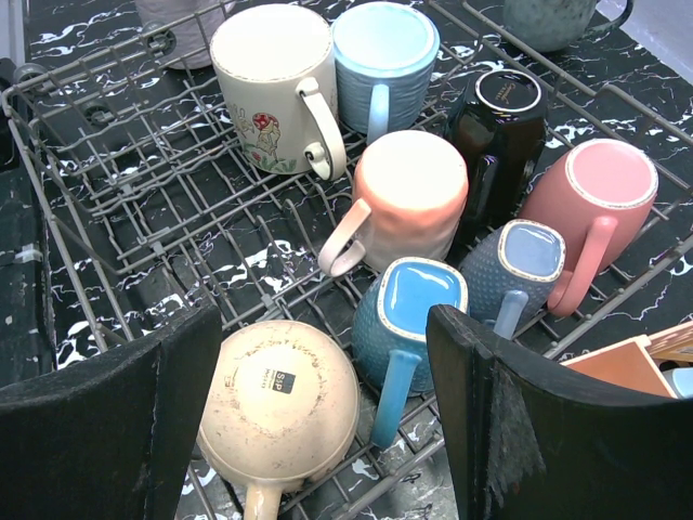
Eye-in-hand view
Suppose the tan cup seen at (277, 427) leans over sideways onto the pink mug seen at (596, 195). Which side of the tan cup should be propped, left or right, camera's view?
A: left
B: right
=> B
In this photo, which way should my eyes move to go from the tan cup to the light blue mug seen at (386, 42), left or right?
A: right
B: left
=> A
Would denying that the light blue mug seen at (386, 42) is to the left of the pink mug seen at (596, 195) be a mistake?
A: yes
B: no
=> A
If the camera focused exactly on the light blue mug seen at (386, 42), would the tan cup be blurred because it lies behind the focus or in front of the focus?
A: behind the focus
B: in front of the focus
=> B
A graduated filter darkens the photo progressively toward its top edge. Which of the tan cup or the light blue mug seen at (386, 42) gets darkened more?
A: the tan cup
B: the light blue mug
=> B
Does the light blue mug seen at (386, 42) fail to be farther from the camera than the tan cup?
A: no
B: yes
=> A
